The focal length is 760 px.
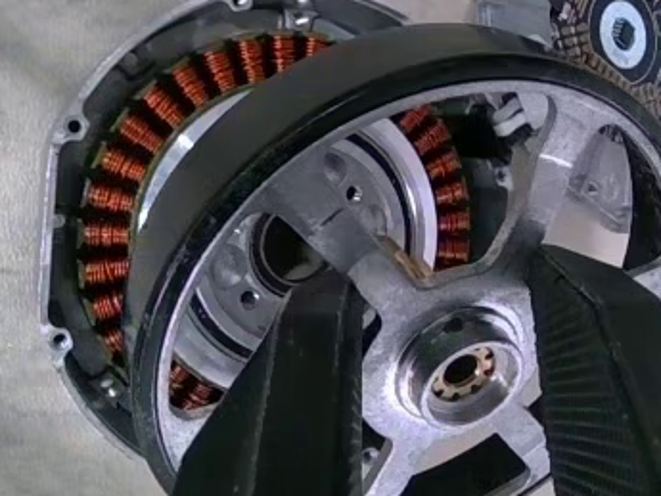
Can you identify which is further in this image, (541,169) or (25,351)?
(25,351)

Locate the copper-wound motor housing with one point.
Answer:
(138, 205)

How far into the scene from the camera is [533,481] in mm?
111

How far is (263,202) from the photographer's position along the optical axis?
8.5 centimetres

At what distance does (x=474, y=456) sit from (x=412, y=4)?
3.93 inches

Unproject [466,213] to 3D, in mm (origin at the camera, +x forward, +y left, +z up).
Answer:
(110, -20, 5)

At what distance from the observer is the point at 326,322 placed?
0.252ft

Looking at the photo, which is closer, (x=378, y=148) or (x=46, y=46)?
(x=378, y=148)

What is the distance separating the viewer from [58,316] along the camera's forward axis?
14.1 centimetres

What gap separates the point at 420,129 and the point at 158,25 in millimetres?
59

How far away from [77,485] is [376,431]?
80mm

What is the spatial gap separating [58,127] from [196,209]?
0.064 m

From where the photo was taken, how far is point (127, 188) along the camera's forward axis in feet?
0.444

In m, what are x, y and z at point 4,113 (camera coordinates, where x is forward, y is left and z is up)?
(0.139, 0.058, 0.024)

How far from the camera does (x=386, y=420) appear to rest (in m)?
0.099

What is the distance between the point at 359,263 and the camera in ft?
0.299

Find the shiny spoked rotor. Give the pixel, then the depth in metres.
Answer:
(414,351), 0.097 metres

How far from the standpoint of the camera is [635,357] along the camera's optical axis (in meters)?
0.069

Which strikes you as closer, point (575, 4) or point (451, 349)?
point (451, 349)
